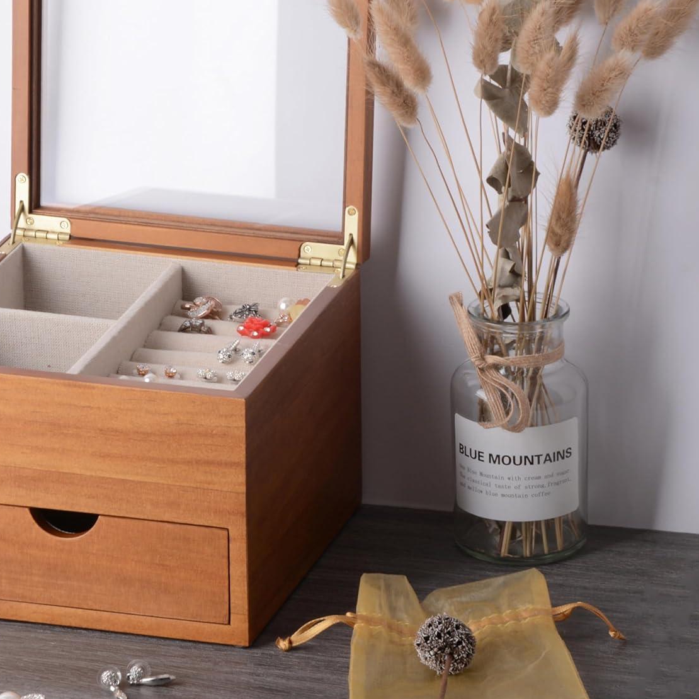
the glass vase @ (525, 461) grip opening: 70 millimetres
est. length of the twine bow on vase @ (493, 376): 79 millimetres
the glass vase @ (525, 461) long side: 129 millimetres
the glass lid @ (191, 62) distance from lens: 1227 millimetres
